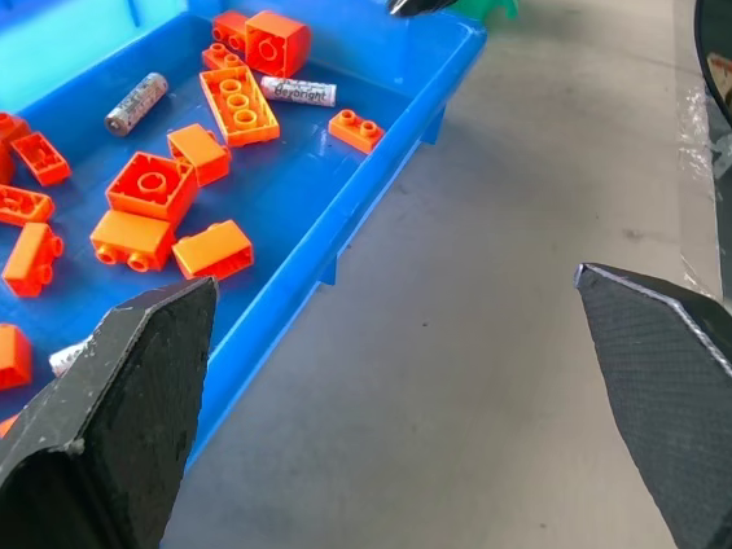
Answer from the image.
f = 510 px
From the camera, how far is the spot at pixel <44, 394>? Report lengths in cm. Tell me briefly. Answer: Depth: 6.0 centimetres.
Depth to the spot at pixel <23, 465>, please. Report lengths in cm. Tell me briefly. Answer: Roughly 5.2 centimetres from the viewpoint.
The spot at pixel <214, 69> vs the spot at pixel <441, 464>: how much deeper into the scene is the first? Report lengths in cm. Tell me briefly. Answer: Roughly 10.2 centimetres.
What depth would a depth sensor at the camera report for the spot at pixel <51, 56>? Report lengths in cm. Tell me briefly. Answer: Close to 27.1 centimetres.
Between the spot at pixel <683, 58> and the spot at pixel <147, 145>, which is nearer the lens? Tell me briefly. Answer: The spot at pixel <147, 145>.
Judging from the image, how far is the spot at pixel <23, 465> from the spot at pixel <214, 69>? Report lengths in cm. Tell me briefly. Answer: Roughly 29.3 centimetres in a straight line.
